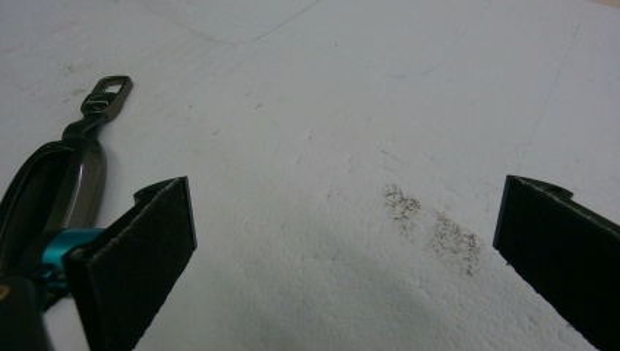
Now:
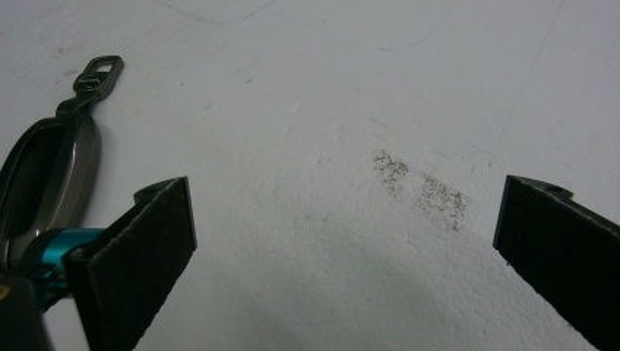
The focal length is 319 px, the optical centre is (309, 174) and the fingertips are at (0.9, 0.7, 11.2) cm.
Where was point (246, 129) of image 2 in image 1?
[254, 157]
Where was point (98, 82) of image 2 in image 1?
[106, 104]
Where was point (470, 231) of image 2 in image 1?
[485, 277]
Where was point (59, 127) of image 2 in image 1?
[64, 152]
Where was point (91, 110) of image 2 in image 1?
[98, 133]
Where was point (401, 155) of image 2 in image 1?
[413, 191]
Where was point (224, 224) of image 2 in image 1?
[229, 252]
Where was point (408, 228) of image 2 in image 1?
[420, 272]
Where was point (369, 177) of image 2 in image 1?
[379, 214]
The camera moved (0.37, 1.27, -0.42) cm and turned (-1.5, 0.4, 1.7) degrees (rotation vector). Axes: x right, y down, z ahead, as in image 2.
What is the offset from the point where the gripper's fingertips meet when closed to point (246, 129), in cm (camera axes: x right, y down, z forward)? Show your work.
In image 1: (254, 157)
Lens distortion: small
With the camera's turn undone = (254, 157) rotated by (1.5, -0.4, -1.7) degrees = (251, 150)
Disparity in y = 150 - 129 = 21 px
Pixels from centre = 150 - 174 = -24 px
Depth = (focal length * move down - pixels from centre * move ahead) / disparity = (319 * 1.27 - (-24) * (-0.42)) / 21 = (405.13 - 10.08) / 21 = 395.05 / 21 = 18.8 cm
Right of the camera = (x - centre x) * depth / focal length = (246 - 309) * 18.8 / 319 = -3.7 cm
Down from the camera = (y - centre y) * depth / focal length = (129 - 174) * 18.8 / 319 = -2.7 cm
Offset = (right, down, depth) - fingertips = (-3.7, -2.7, 18.8) - (0.9, 0.7, 11.2) = (-4.6, -3.4, 7.6) cm
Would closing now pinch that exact spot? no
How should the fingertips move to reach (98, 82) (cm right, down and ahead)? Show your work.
In image 1: (106, 104)
Lens distortion: small
With the camera's turn undone = (106, 104) rotated by (1.5, -0.4, -1.7) degrees = (100, 101)
Disparity in y = 101 - 82 = 19 px
Pixels from centre = 101 - 174 = -73 px
Depth = (focal length * move down - pixels from centre * move ahead) / disparity = (319 * 1.27 - (-73) * (-0.42)) / 19 = (405.13 - 30.66) / 19 = 374.47 / 19 = 19.7 cm
Right of the camera ≈ -13.2 cm
Down from the camera ≈ -5.8 cm
Offset = (right, down, depth) - fingertips = (-13.2, -5.8, 19.7) - (0.9, 0.7, 11.2) = (-14.1, -6.5, 8.5) cm
Would closing now pinch that exact spot? no
